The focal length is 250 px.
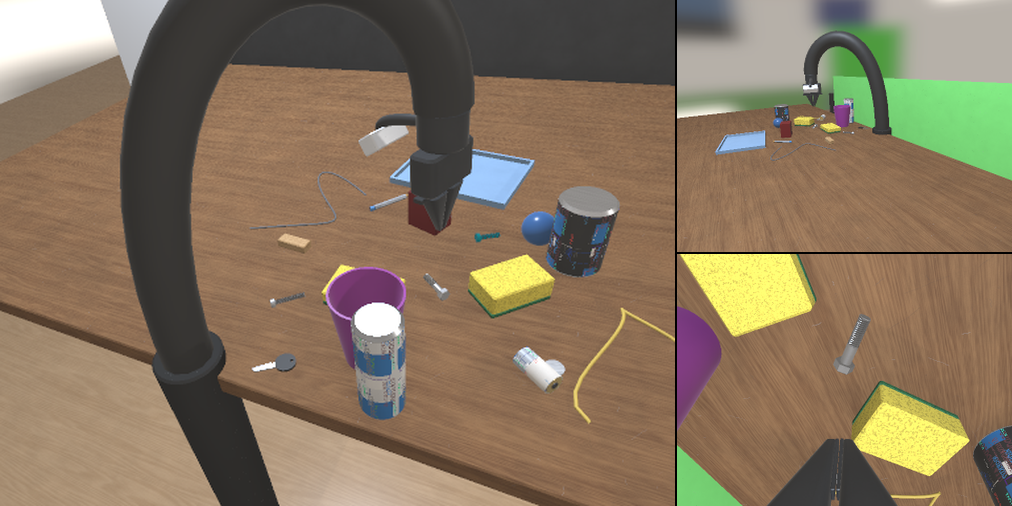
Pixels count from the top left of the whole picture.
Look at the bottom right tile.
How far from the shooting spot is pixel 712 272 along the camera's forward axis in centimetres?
16.8

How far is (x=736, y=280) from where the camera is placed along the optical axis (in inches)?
6.66

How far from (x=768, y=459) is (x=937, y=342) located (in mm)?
232

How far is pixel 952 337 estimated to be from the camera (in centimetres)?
20.4

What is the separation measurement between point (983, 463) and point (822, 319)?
0.211 metres

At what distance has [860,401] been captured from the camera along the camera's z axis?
24.4 cm

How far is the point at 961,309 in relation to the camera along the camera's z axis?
19.2 centimetres

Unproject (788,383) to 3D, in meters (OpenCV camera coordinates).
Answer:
(-0.053, 0.003, 0.238)

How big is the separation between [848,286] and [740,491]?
307 mm

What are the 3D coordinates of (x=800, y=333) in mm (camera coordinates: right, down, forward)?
(-36, -38, 211)

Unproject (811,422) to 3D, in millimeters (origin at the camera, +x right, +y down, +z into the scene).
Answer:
(-35, 45, 262)

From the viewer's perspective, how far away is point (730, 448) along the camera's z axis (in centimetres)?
29.2

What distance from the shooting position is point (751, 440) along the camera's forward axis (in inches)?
11.15

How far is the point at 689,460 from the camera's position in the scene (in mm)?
604

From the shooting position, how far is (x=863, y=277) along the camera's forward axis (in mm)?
185
